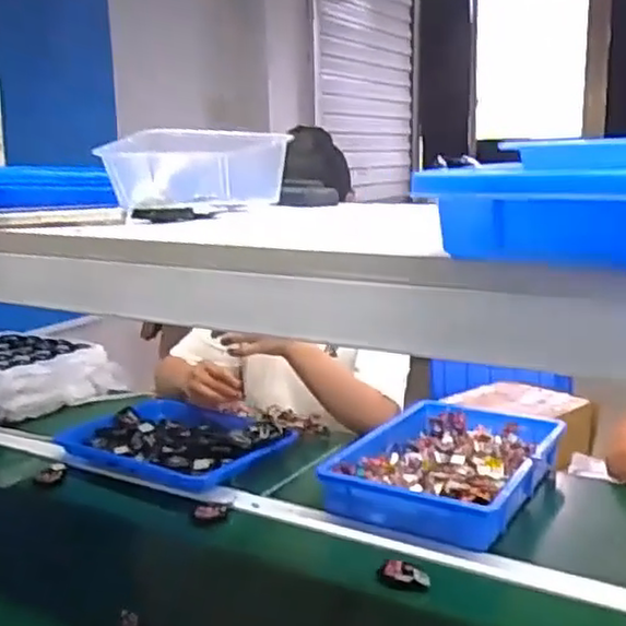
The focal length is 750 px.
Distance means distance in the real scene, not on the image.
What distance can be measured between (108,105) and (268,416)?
1638 millimetres

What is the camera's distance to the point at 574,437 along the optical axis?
7.853ft

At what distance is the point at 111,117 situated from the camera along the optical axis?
251.5 centimetres

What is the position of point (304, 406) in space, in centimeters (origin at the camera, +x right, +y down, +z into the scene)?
(-1.6, 17.1, 136.6)

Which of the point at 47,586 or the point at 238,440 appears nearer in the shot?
the point at 47,586

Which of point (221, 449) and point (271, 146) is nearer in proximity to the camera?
point (271, 146)

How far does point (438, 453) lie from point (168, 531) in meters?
0.38

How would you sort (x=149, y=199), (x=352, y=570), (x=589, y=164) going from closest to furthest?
(x=589, y=164), (x=149, y=199), (x=352, y=570)

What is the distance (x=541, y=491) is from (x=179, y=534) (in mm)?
503

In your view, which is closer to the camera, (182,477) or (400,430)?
(182,477)

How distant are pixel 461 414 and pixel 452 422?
19mm

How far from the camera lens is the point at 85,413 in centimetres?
143.8

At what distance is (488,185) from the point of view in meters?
0.34

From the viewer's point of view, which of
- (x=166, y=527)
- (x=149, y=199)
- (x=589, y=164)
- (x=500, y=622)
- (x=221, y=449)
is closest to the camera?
(x=589, y=164)

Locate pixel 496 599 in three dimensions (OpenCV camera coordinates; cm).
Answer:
(18.9, 29.4, 77.5)

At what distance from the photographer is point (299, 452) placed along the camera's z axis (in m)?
1.21

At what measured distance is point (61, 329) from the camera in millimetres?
2052

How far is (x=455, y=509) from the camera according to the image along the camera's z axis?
891 mm

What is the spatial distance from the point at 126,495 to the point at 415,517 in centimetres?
39.1

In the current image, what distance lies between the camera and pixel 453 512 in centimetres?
89.1

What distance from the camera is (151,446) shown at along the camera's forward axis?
43.91 inches

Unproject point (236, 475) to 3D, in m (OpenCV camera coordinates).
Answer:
(-0.106, 0.226, 1.049)

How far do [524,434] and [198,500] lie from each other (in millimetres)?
511
